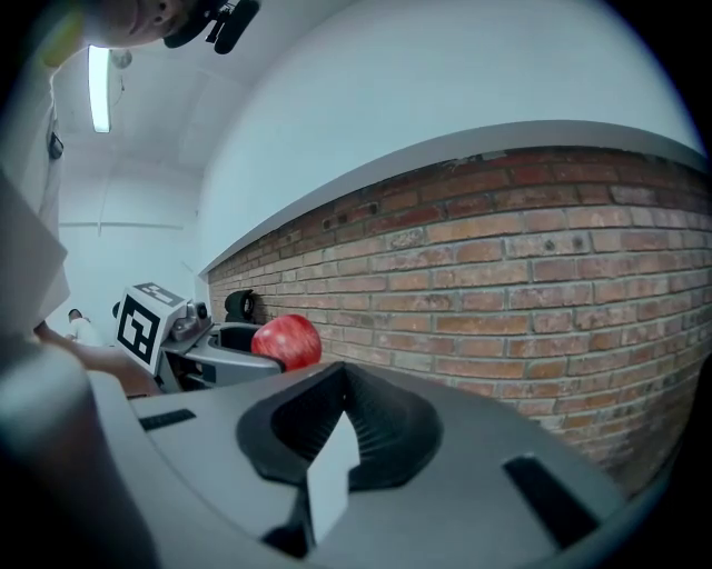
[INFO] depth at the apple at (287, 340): 15.5 cm.
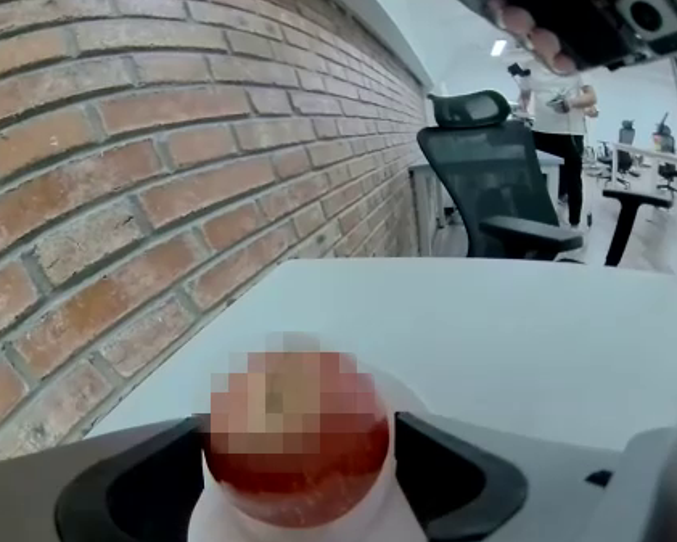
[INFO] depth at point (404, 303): 24.0 cm.
